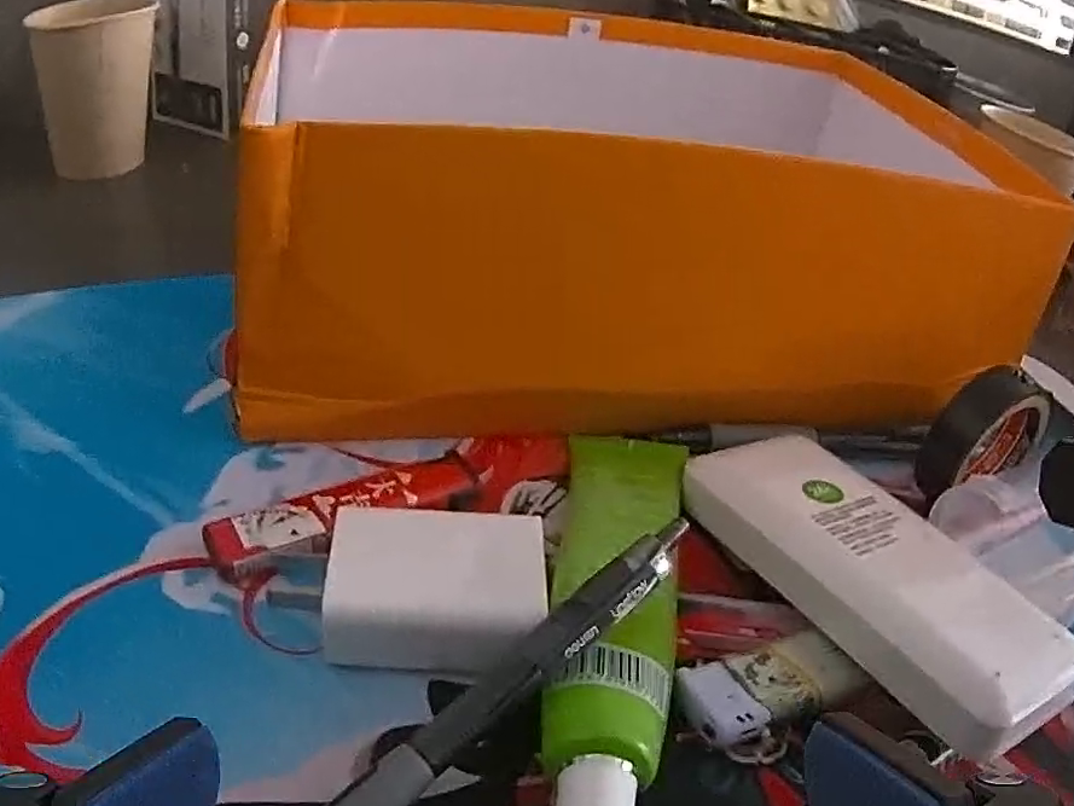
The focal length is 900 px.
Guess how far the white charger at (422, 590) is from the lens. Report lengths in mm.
208 mm
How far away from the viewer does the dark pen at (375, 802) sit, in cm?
17.2 cm
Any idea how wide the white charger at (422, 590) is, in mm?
52 mm
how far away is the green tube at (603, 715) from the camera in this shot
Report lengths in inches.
7.4 in
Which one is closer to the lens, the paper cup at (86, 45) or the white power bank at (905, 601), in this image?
the white power bank
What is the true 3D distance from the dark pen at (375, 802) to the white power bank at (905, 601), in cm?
13.9 cm
